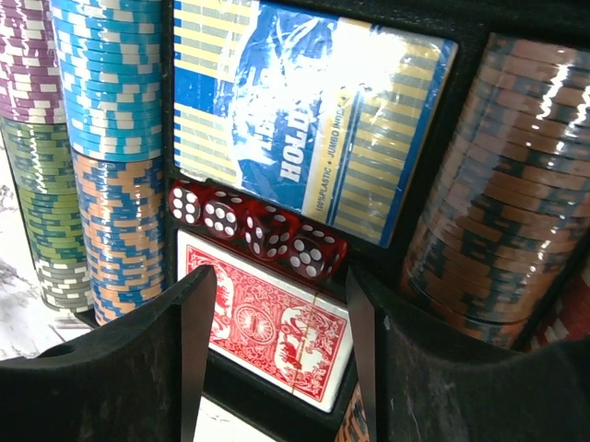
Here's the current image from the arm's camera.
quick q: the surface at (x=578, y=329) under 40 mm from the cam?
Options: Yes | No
No
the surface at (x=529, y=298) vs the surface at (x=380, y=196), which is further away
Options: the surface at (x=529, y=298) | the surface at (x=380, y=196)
the surface at (x=380, y=196)
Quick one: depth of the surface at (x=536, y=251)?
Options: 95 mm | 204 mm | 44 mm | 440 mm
95 mm
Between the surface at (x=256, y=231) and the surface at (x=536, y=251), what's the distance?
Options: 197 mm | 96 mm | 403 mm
96 mm
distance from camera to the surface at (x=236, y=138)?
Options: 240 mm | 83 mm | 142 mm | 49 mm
142 mm
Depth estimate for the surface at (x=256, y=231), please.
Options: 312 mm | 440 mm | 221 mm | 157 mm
157 mm
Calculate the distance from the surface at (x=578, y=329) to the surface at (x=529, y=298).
15 mm
